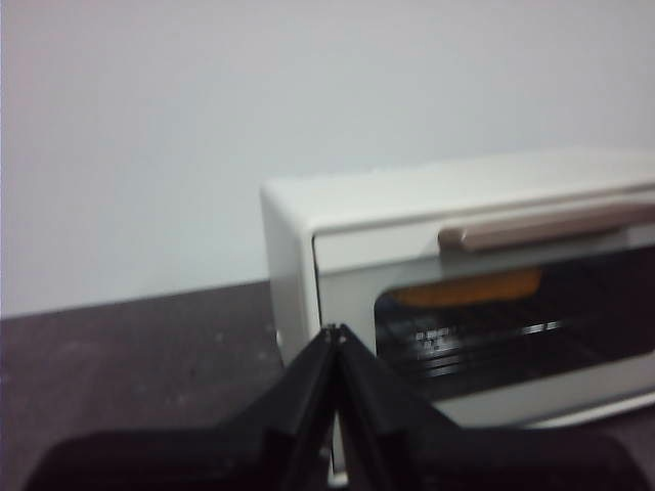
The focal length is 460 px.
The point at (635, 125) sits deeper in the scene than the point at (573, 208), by 54.0 cm.
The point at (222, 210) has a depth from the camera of 73.8 cm.
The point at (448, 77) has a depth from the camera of 73.6 cm.
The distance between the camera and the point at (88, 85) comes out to 64.8 cm.
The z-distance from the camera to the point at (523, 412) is 33.1 cm.
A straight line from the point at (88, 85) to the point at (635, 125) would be 89.3 cm long.
